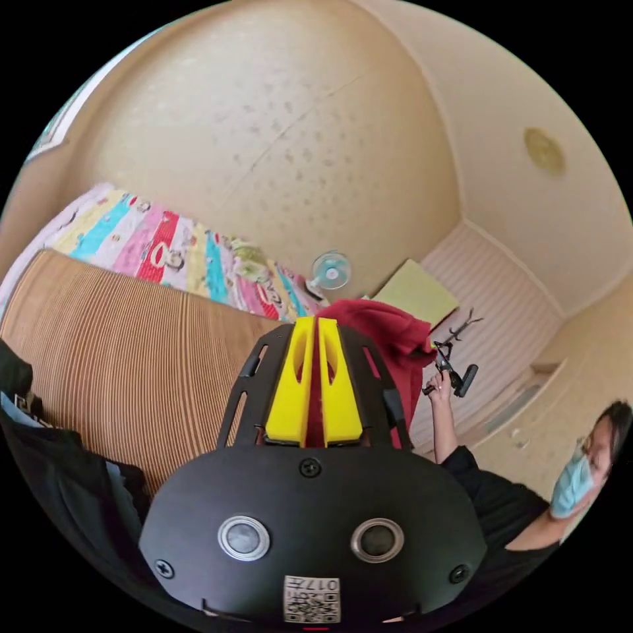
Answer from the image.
Query: Check whether the distance from the camera to the spot at pixel (198, 192) is below 2.3 meters. Answer in JSON.
Result: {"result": true}
Query: For this photo, is the spot at pixel (461, 405) or the spot at pixel (233, 264) closer to the camera? Answer in JSON.
Result: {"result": "spot at pixel (233, 264)"}
Query: Less than 0.2 meters from the camera: is that where the spot at pixel (180, 402) is? Answer in JSON.
Result: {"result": false}
